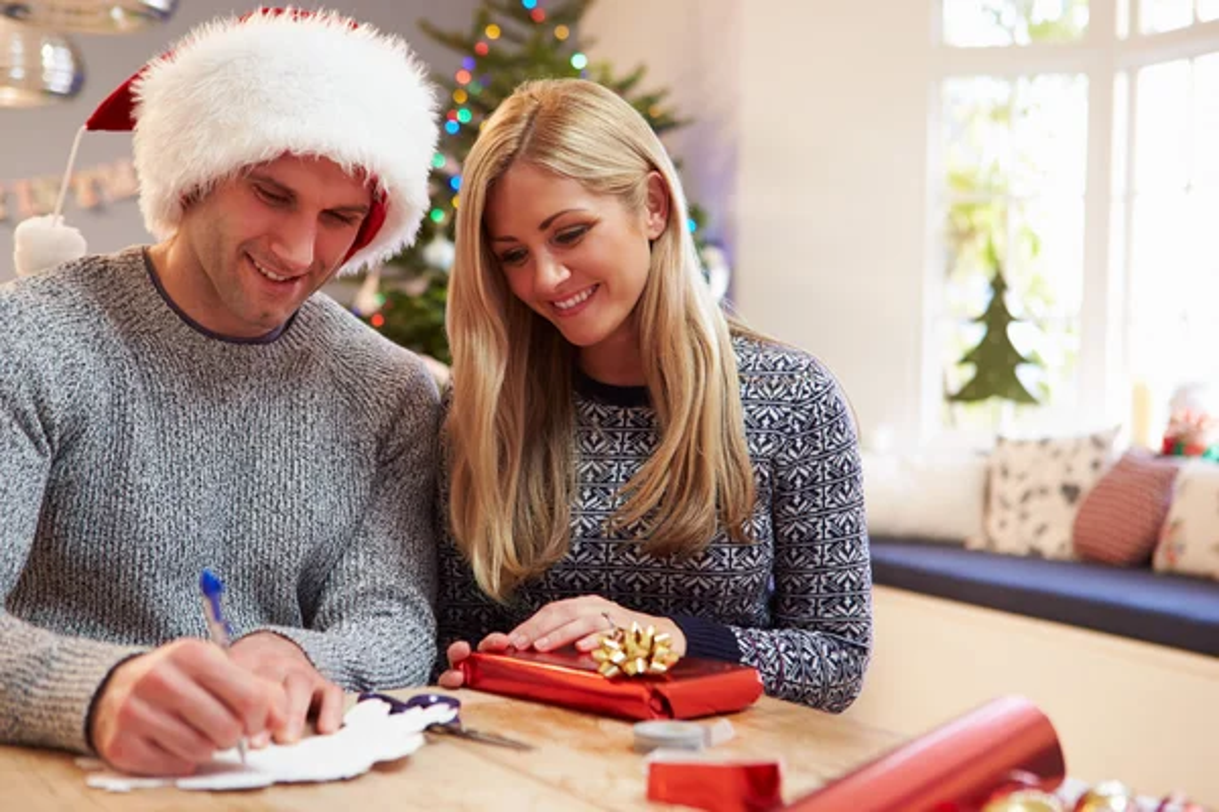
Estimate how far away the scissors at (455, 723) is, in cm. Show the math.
Opposite edges: (358, 702), (531, 745)
Real size across the view ≈ 17.6 cm
Size in the image = √((531 − 358)² + (745 − 702)²) = 178 px
Focal length ≈ 1360 px
Depth = focal length × real size ÷ size in the image = 1360 × 17.6 ÷ 178 = 134.5 cm
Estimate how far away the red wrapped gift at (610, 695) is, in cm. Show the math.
Opposite edges: (460, 672), (763, 695)
Real size across the view ≈ 31.4 cm
Size in the image = √((763 − 460)² + (695 − 672)²) = 304 px
Depth = focal length × real size ÷ size in the image = 1360 × 31.4 ÷ 304 = 140.5 cm
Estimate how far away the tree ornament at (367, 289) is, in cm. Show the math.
Opposite edges: (380, 267), (358, 314)
Real size across the view ≈ 20.3 cm
Size in the image = √((380 − 358)² + (314 − 267)²) = 52 px
Depth = focal length × real size ÷ size in the image = 1360 × 20.3 ÷ 52 = 530.9 cm
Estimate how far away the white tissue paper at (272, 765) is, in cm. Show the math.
Opposite edges: (107, 791), (451, 700)
Real size across the view ≈ 31.2 cm
Size in the image = √((451 − 107)² + (791 − 700)²) = 356 px
Depth = focal length × real size ÷ size in the image = 1360 × 31.2 ÷ 356 = 119.2 cm
